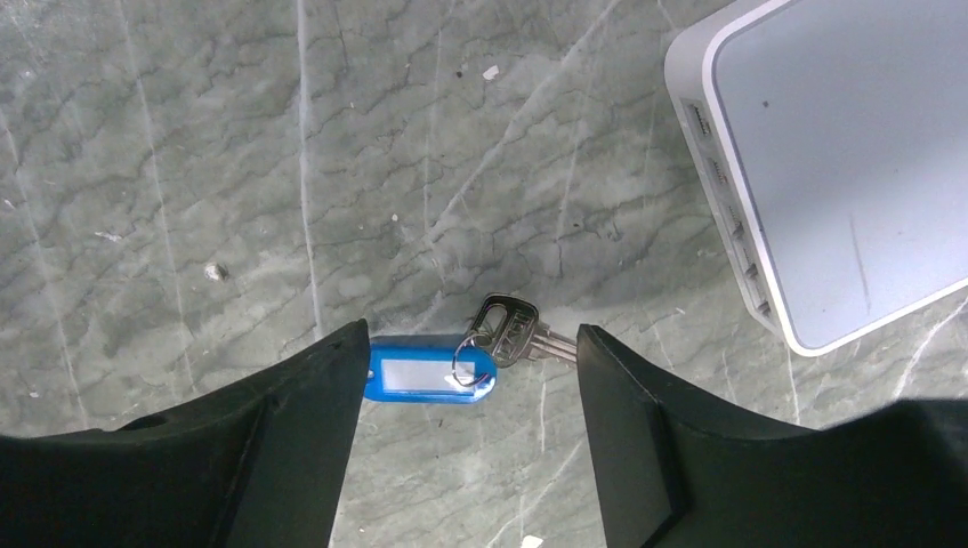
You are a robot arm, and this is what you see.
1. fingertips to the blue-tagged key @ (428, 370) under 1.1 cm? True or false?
False
